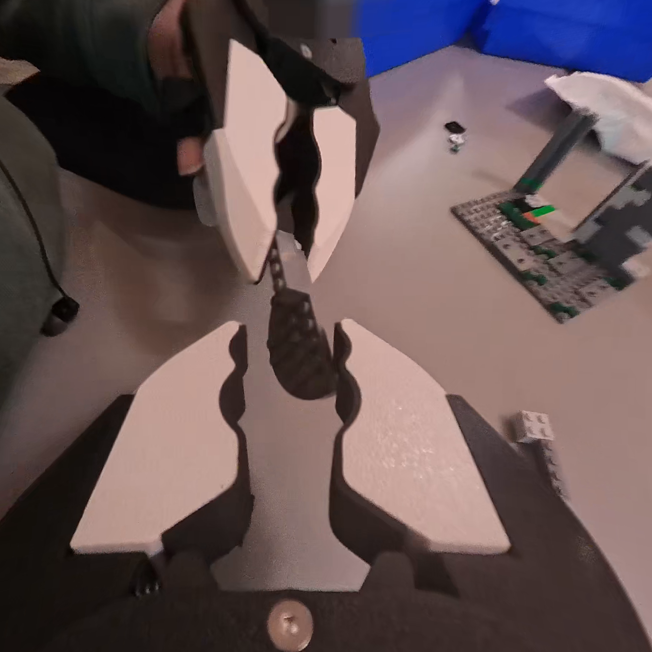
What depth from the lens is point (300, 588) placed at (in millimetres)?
165

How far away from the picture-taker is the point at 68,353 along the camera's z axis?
19.6 centimetres

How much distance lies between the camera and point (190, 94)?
164 millimetres

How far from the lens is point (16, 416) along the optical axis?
0.173m

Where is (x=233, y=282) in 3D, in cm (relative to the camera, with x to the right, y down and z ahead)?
(-6.2, -2.7, 25.2)

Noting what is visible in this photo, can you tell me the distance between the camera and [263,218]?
14.7 centimetres

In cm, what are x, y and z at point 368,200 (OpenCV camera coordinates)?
(3.2, -10.1, 33.3)

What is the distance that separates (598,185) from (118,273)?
463 millimetres

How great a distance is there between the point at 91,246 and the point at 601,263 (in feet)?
1.273

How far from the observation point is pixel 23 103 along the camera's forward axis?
273mm

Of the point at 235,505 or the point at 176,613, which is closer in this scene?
the point at 176,613

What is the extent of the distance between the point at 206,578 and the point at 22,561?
0.095ft

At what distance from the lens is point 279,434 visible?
20.3 cm

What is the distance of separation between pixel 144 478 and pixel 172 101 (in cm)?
16.5

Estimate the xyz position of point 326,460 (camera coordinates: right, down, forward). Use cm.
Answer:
(-0.1, 7.1, 20.1)

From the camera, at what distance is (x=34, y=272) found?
179 millimetres

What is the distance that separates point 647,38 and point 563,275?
467mm

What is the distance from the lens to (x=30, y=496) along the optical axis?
0.063 metres

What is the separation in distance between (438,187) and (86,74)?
11.25 inches
